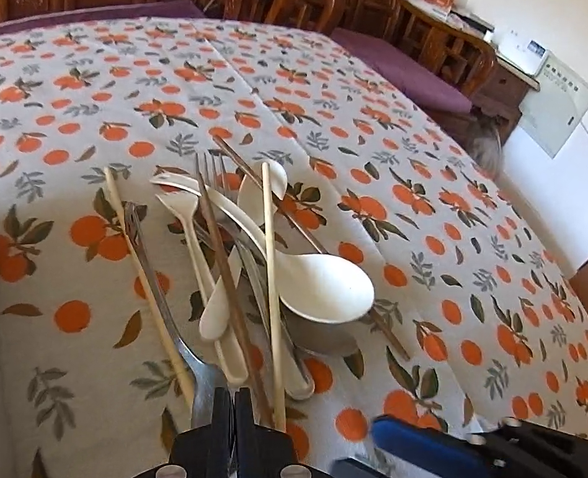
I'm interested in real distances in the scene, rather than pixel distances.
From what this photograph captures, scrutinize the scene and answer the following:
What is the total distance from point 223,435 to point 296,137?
32.1cm

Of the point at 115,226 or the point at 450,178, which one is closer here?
the point at 115,226

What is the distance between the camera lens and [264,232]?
0.780ft

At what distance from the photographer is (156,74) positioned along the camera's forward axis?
394 millimetres

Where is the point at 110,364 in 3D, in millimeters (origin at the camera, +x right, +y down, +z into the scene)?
(-91, 61, 166)

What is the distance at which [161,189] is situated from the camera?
263mm

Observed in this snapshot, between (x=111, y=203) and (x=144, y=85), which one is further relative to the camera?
(x=144, y=85)

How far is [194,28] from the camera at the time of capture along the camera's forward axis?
1.828 ft

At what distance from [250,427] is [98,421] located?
0.330 ft

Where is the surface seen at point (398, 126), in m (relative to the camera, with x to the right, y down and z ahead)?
(0.142, -0.153, 0.485)

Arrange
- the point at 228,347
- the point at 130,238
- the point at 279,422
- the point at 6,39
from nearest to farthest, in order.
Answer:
the point at 279,422
the point at 228,347
the point at 130,238
the point at 6,39

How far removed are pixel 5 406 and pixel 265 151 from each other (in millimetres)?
280

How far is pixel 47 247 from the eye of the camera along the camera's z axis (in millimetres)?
199

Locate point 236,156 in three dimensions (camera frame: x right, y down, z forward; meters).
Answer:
(-0.047, -0.070, 0.314)

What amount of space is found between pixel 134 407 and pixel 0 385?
0.07 m

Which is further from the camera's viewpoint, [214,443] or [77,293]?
[77,293]

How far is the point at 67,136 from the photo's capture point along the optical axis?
277mm

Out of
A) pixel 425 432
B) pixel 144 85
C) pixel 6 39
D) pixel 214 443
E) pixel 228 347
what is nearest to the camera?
pixel 214 443

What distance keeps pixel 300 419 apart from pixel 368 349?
0.07 metres

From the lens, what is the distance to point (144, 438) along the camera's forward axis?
0.15 meters

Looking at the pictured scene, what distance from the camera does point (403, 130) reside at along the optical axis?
1.576 feet

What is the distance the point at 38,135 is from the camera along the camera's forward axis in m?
0.27

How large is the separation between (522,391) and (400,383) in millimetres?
126
